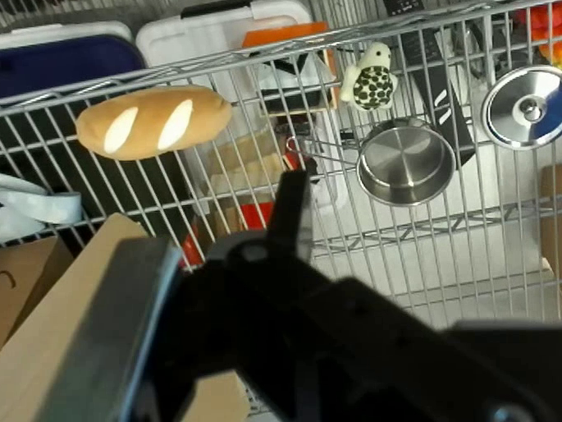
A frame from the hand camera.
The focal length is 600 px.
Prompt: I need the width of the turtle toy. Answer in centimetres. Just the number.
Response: 5.0

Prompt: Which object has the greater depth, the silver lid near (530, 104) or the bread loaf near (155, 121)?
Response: silver lid

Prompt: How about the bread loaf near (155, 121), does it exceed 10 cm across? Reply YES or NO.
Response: NO

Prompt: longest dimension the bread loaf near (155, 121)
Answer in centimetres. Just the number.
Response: 13.5

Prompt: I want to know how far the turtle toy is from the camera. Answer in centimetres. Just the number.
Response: 54.8

